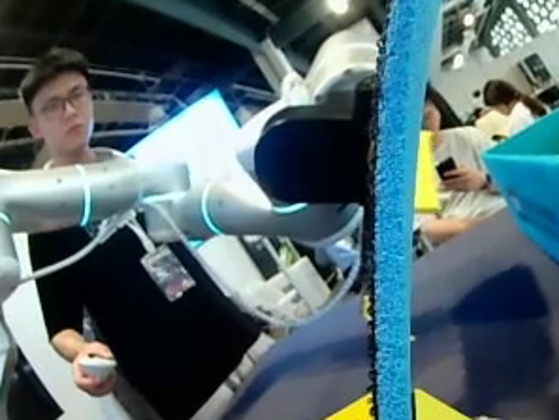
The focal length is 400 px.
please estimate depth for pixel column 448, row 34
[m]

6.930 m

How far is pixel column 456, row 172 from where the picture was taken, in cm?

126.8 cm

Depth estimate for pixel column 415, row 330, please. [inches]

19.0 in

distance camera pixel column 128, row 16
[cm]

489.9 cm

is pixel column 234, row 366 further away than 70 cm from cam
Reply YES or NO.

YES

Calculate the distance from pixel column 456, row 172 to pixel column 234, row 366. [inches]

37.6 in

